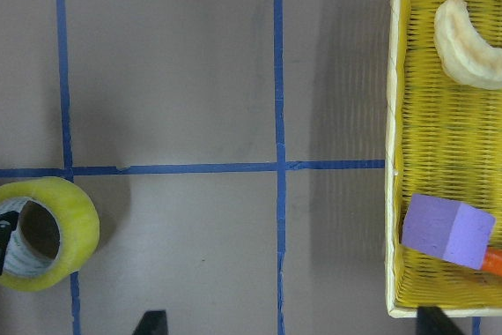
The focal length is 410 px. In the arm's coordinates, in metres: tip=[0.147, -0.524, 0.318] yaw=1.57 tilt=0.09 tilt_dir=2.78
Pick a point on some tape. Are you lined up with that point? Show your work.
Tape: at (40, 197)
Spot straight below the gripper: (263, 215)
Offset right in the picture ≈ -0.222 m
Offset up in the picture ≈ 0.032 m
Picture right, in the arm's axes = (cos(yaw), sin(yaw)) = (cos(1.57), sin(1.57)) = (0.001, 1.000)
Picture up, in the arm's axes = (-sin(yaw), cos(yaw)) = (-1.000, 0.001)
Move = offset right * picture right + offset up * picture up = -0.222 * (0.001, 1.000) + 0.032 * (-1.000, 0.001) = (-0.032, -0.222) m
Target = tip + move = (0.147, -0.524) + (-0.032, -0.222) = (0.115, -0.746) m
Length of the move = sqrt((-0.032)^2 + (-0.222)^2) = 0.224 m
Lined up (within 0.02 m)? 0.224 >= 0.02, so no
